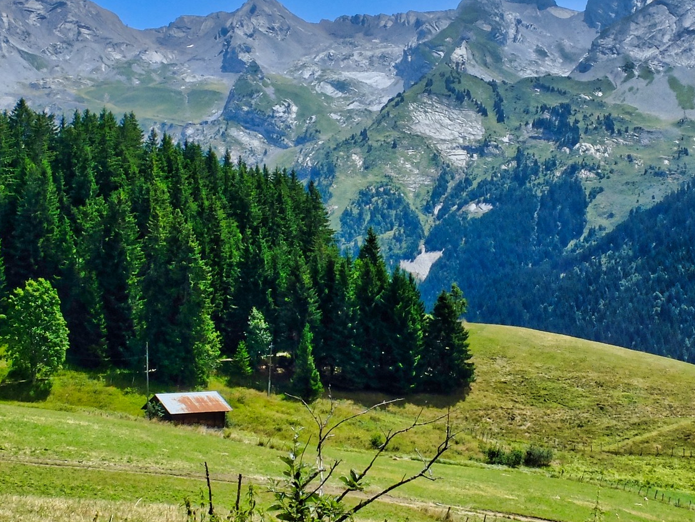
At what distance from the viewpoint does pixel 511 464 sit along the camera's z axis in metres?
73.1

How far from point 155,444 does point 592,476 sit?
1425 inches

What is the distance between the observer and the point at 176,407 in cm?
7268

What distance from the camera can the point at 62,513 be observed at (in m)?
25.4

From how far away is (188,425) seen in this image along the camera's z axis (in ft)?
237

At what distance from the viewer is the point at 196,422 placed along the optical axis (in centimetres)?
7399

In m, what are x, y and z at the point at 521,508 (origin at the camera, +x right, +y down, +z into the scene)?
(9.02, 12.68, 44.19)

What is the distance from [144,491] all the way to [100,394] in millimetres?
47779

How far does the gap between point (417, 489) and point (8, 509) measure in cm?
2556

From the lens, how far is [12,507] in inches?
1029

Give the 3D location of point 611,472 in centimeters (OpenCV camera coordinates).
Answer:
(2292, 1820, 7380)

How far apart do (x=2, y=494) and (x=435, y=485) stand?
27500 millimetres

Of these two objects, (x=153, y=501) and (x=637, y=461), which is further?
(x=637, y=461)

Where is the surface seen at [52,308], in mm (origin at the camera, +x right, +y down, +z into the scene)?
(-25238, 4047, 75426)

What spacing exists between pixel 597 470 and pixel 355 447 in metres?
21.3

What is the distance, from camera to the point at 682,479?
7179 centimetres

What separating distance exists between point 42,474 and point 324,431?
87.7 ft

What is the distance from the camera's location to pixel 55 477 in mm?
36161

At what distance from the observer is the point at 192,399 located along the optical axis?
74688 millimetres
